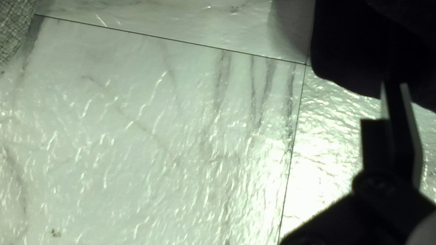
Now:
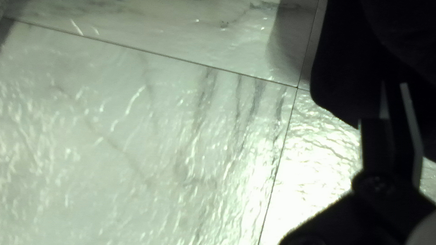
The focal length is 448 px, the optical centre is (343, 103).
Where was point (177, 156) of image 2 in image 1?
[201, 135]
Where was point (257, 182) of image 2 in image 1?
[276, 155]
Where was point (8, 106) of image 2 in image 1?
[45, 97]
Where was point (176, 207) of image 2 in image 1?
[205, 182]
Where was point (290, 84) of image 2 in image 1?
[299, 61]
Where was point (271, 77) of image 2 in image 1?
[280, 56]
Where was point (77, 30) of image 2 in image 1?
[101, 22]
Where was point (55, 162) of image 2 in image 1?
[91, 147]
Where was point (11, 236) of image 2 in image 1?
[58, 219]
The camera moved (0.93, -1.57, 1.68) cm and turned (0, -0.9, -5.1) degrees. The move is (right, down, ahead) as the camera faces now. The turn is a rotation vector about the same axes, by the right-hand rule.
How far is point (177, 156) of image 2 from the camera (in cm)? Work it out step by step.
Match in image 1: (201, 135)
Lens distortion: small
Without the rotation = (201, 135) rotated by (0, 0.9, 5.1) degrees = (206, 122)
Parallax in y = 122 - 156 = -34 px
Pixels from centre = 122 - 103 = 19 px
Depth = (focal length * move down - pixels from centre * move ahead) / parallax = (448 * (-1.57) - 19 * 1.68) / (-34) = (-703.36 - 31.92) / (-34) = -735.28 / (-34) = 21.6 cm
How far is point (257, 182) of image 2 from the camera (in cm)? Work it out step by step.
Match in image 1: (276, 155)
Lens distortion: small
Without the rotation = (276, 155) rotated by (0, 0.9, 5.1) degrees = (279, 149)
Parallax in y = 149 - 182 = -33 px
Pixels from centre = 149 - 103 = 46 px
Depth = (focal length * move down - pixels from centre * move ahead) / parallax = (448 * (-1.57) - 46 * 1.68) / (-33) = (-703.36 - 77.28) / (-33) = -780.64 / (-33) = 23.7 cm
